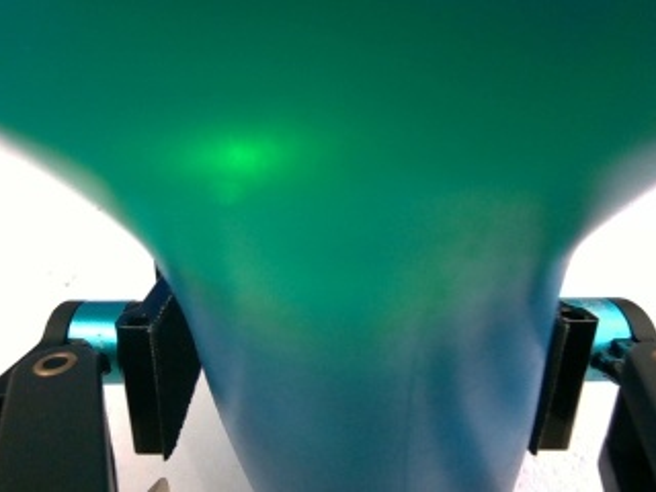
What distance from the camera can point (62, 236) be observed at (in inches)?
8.79

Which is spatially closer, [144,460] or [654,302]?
[144,460]

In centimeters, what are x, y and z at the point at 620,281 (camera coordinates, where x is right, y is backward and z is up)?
(11.1, -18.0, -1.4)

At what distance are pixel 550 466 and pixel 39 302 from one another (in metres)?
0.211

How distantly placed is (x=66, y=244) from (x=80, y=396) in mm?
194

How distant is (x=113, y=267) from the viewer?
205 millimetres

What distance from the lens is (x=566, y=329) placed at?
80 mm

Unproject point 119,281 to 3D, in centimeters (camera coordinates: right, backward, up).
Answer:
(-9.7, -19.9, -1.7)

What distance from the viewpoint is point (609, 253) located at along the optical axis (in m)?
0.189

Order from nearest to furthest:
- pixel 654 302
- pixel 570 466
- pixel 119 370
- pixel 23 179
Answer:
pixel 119 370
pixel 570 466
pixel 654 302
pixel 23 179

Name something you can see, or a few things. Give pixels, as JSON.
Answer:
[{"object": "bottle", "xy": [335, 206]}]

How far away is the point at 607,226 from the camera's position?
7.86 inches

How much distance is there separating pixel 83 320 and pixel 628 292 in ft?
0.608

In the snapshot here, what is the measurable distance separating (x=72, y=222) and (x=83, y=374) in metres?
0.201

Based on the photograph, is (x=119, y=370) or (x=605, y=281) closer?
(x=119, y=370)

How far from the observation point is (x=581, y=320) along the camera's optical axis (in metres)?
0.082

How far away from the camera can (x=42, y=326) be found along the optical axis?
0.185 metres

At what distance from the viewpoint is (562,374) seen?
0.270ft
